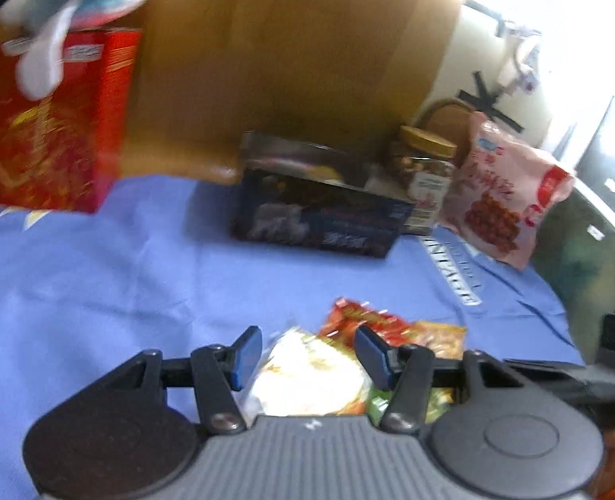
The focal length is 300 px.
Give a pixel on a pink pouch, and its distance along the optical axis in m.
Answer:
(500, 194), 0.431 m

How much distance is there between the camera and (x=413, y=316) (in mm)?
299

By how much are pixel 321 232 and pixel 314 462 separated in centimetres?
27.7

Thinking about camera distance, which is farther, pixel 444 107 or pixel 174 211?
pixel 444 107

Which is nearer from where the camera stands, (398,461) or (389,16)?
(398,461)

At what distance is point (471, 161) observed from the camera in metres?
0.460

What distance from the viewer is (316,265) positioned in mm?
317

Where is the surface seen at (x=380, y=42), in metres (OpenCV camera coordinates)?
(0.101, -0.295, 0.334)

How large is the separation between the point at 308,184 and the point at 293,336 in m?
0.144

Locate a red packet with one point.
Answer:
(365, 321)

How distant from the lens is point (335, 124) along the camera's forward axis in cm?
42.2

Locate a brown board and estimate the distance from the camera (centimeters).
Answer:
(285, 70), 35.1 centimeters

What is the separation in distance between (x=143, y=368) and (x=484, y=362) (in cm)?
11.1

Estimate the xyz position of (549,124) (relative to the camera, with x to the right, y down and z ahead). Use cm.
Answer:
(58.4, -31.6, 48.9)

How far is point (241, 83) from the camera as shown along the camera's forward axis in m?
0.351

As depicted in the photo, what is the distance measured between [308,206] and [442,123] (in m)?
0.331

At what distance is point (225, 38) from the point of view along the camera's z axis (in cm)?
30.2

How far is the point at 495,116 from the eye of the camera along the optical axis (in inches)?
18.04

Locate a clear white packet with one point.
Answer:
[305, 372]

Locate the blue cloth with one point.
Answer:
(107,269)

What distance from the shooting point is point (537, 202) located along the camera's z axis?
40.2cm

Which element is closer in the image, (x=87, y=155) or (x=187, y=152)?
(x=87, y=155)

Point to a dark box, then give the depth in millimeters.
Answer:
(321, 205), 297 millimeters
